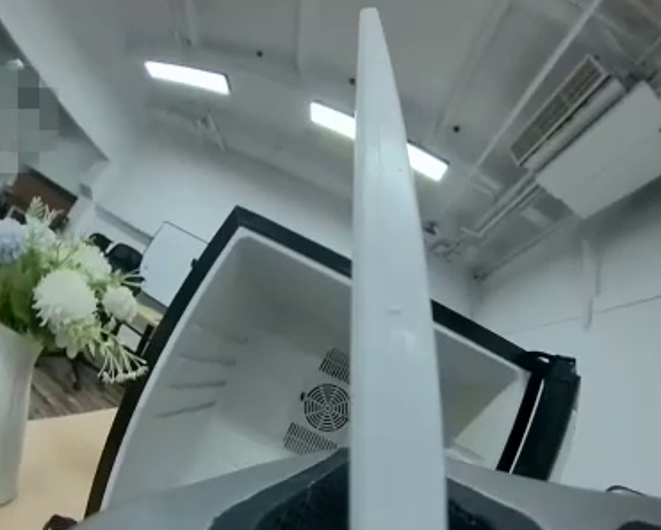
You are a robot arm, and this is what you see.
Find the depth of the open fridge at (255, 348). Roughly is fine. Use a full sentence. From the viewpoint of this photo, the open fridge at (255, 348) is 45 cm away.
From where the camera sits, does the surface at (159, 232) lie nearer than the surface at (325, 357)? No.
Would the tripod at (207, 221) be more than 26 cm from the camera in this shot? I'd need a view that shows the tripod, and this one doesn't.
which one is more distant the surface at (335, 320) or the surface at (232, 293)
Use a full sentence. Between the surface at (335, 320) and the surface at (232, 293), the one lying at greater depth is the surface at (335, 320).
